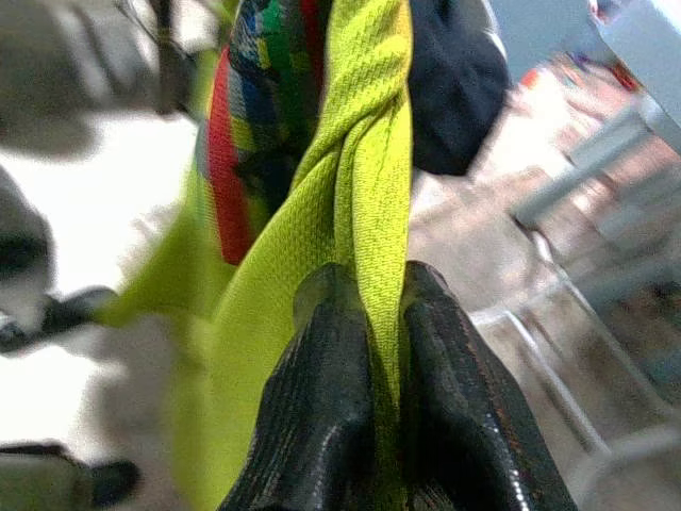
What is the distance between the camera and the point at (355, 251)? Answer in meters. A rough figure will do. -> about 0.08 meters
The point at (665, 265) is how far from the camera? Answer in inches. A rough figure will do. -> about 38 inches
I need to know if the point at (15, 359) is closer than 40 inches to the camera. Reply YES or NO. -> YES
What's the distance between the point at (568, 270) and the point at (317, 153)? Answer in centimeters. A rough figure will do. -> about 101 centimeters
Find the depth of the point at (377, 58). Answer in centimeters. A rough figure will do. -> about 9 centimeters
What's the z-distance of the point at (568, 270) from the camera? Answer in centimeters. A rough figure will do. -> about 96 centimeters
